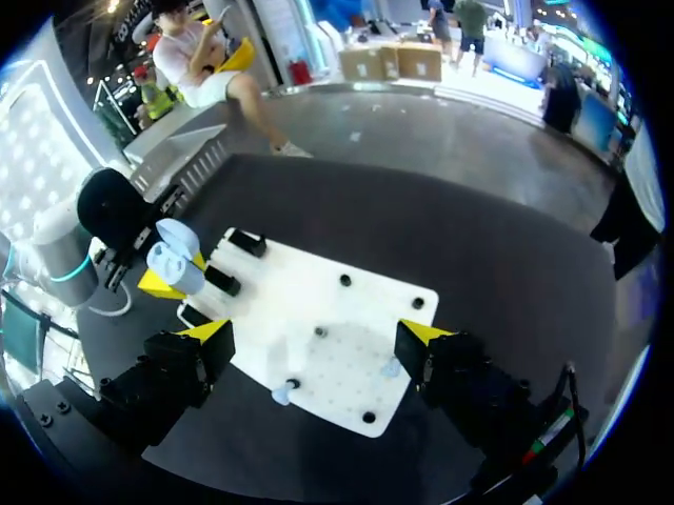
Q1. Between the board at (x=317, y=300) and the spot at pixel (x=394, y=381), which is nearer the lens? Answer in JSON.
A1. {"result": "spot at pixel (x=394, y=381)"}

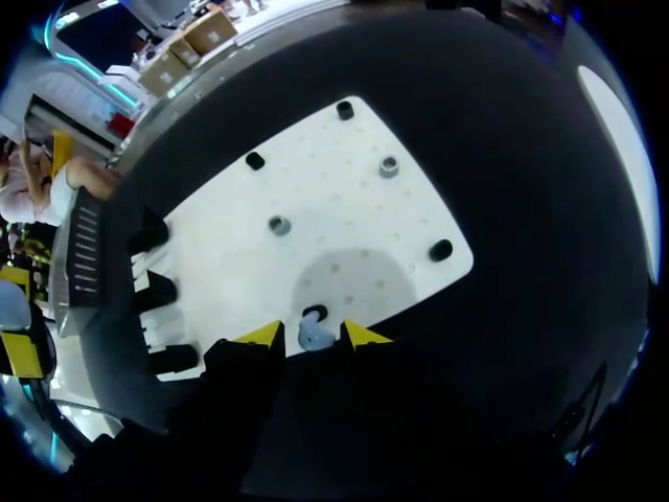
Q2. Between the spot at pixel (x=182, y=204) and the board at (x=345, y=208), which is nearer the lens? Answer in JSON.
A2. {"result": "board at (x=345, y=208)"}

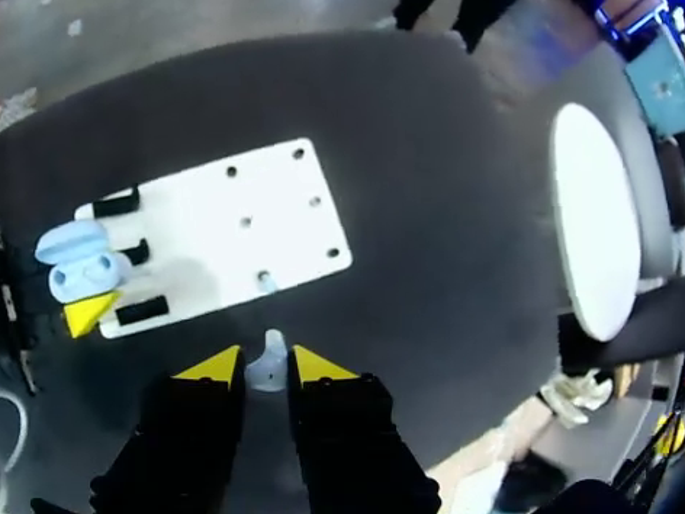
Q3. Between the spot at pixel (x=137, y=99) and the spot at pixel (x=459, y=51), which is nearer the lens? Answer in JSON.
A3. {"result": "spot at pixel (x=137, y=99)"}

